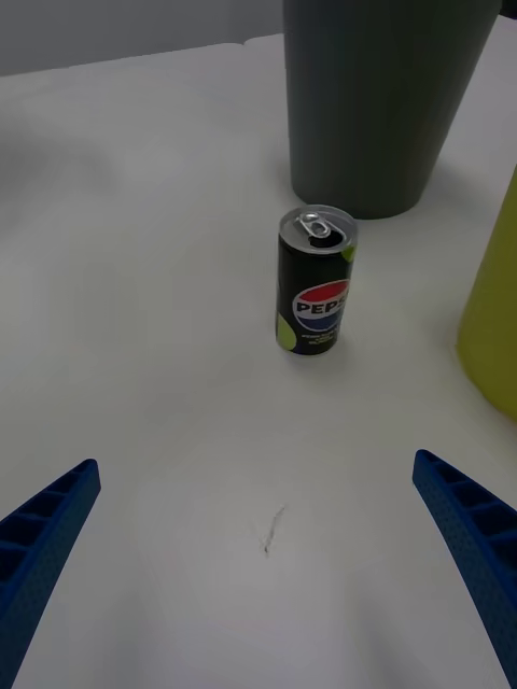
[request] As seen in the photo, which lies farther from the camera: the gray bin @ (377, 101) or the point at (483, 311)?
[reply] gray bin @ (377, 101)
